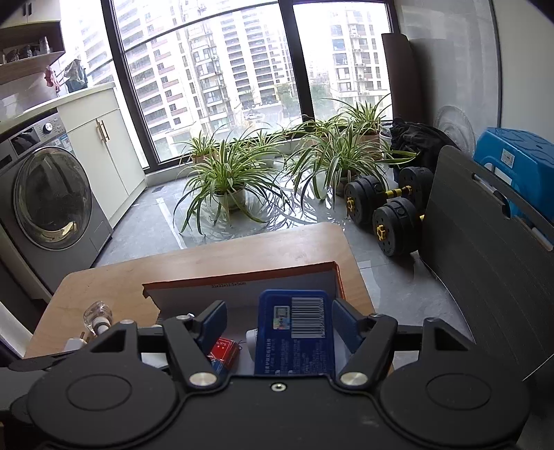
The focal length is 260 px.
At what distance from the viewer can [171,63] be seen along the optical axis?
4.475 ft

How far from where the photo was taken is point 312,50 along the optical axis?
1.306 m

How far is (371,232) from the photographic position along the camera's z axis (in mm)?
927

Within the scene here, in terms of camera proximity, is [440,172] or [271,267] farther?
[440,172]

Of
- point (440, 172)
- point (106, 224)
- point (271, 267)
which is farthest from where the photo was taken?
point (106, 224)

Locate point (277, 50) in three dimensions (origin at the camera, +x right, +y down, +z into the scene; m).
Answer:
(-0.013, -1.254, 1.329)

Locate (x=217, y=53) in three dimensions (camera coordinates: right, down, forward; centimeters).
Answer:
(-41.7, -126.5, 133.8)

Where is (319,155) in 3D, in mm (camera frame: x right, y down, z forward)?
(164, -362, 1018)

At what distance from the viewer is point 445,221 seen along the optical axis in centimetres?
62.1

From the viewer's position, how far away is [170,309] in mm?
300

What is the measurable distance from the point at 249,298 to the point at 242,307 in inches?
0.66

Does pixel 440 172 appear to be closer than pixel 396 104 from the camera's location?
Yes

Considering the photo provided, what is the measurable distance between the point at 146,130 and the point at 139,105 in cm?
22.1

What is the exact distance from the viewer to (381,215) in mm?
769

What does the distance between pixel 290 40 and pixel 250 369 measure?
1735 millimetres

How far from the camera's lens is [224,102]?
157.0 centimetres

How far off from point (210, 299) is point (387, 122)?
58.83 inches

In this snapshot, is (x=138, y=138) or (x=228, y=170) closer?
(x=228, y=170)

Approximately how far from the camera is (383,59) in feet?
4.200

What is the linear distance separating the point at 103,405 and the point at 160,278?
354mm

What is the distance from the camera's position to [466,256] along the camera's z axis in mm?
541

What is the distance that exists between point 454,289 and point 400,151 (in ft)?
2.125

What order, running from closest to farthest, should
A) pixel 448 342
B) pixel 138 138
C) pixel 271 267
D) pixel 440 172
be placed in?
pixel 448 342 → pixel 271 267 → pixel 440 172 → pixel 138 138
